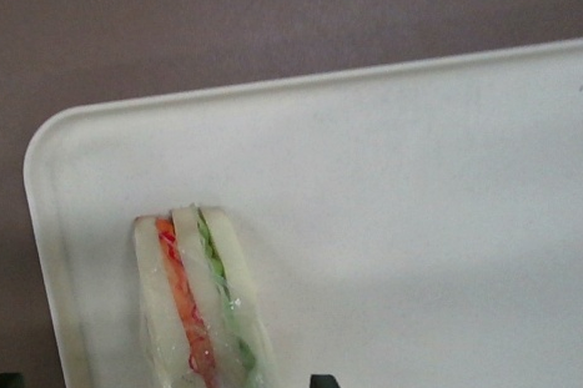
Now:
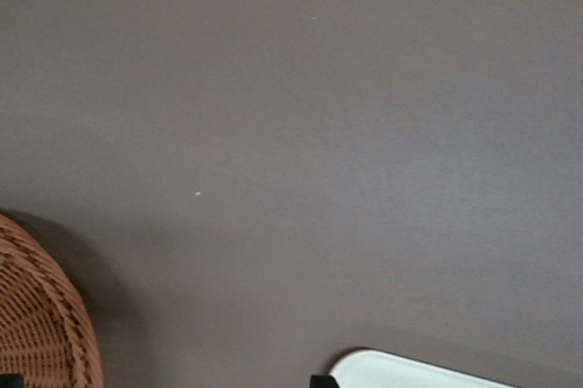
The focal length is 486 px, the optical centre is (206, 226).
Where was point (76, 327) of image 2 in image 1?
out of view
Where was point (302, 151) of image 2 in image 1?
out of view
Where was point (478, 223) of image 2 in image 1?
out of view
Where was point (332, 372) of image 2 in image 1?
[37, 171]
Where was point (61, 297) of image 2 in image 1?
out of view
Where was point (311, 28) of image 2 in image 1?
out of view
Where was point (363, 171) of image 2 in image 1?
out of view
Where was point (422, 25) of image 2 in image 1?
out of view
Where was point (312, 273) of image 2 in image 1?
out of view
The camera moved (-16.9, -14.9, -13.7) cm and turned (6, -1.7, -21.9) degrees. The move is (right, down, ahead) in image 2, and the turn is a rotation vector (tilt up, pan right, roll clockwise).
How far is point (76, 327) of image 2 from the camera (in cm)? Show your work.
In image 1: out of view, so can't triangulate
Depth ≈ 35.1 cm
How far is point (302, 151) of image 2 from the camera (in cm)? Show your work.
In image 1: out of view, so can't triangulate
Depth ≈ 38.5 cm
